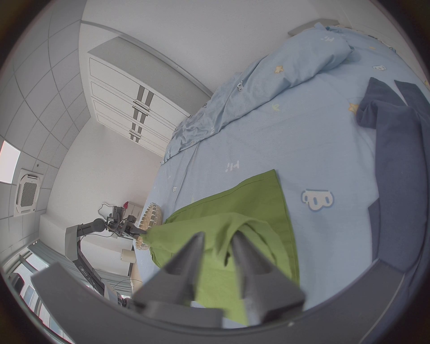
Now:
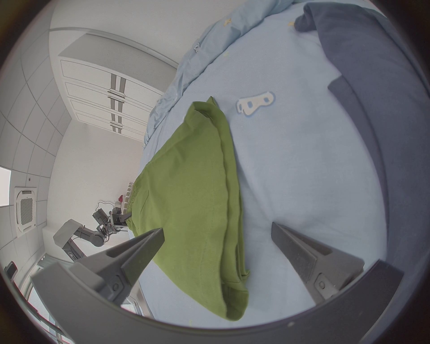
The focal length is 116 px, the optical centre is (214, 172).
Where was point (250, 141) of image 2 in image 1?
[312, 233]
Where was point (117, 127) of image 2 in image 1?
[135, 136]
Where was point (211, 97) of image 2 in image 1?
[273, 170]
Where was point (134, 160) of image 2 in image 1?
[146, 170]
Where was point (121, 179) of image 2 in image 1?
[130, 185]
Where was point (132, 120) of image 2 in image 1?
[152, 133]
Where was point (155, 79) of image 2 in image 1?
[182, 99]
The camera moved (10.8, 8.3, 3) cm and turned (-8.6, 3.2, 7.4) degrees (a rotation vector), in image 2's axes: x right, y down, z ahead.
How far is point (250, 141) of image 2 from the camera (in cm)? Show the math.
In image 1: (312, 233)
Lens distortion: too large to triangulate
Estimated depth ~ 11.6 cm
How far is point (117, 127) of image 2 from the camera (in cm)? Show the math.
In image 1: (135, 136)
Lens distortion: too large to triangulate
Estimated depth ~ 165.7 cm
